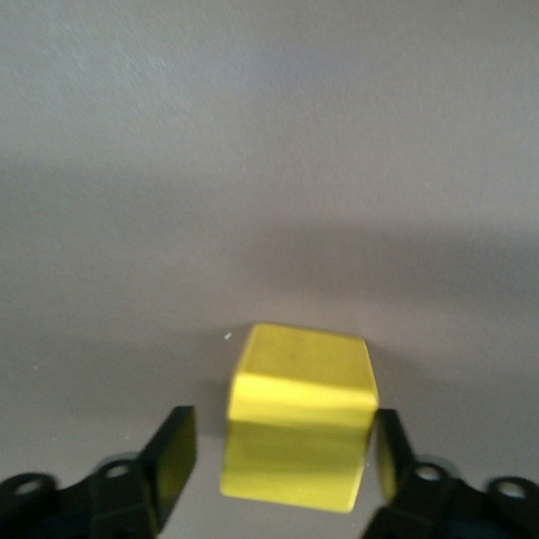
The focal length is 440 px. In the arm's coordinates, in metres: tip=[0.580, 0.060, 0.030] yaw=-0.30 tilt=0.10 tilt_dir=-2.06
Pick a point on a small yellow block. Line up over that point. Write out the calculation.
Small yellow block: pixel (303, 395)
Where the gripper would land: (288, 429)
Error right in the image ≈ 0.006 m
Error up in the image ≈ 0.020 m
Image right, in the arm's axes = (cos(yaw), sin(yaw)) = (cos(-0.30), sin(-0.30)) = (0.955, -0.296)
Image up, in the arm's axes = (-sin(yaw), cos(yaw)) = (0.296, 0.955)
Move = error right × image right + error up × image up = 0.006 × (0.955, -0.296) + 0.020 × (0.296, 0.955) = (0.012, 0.017) m
New position = tip + move = (0.580, 0.060) + (0.012, 0.017) = (0.592, 0.077) m
Distance to move = √(0.012² + 0.017²) = 0.021 m
Lined up before moving (within 0.02 m)? 0.021 ≥ 0.02, so no
